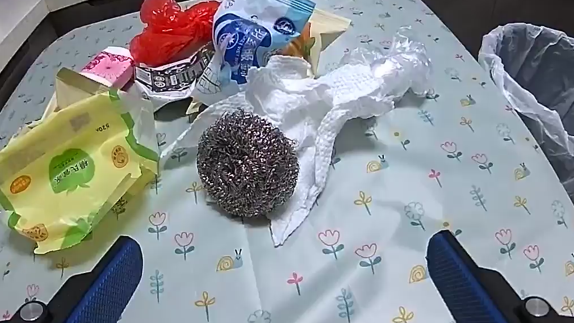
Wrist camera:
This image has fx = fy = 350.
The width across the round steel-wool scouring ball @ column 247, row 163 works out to 3 in.
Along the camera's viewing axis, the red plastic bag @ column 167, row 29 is 15 in out.
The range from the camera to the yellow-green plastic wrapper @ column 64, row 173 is 10 in.
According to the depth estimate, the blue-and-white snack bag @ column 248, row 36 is 11 in from the camera.
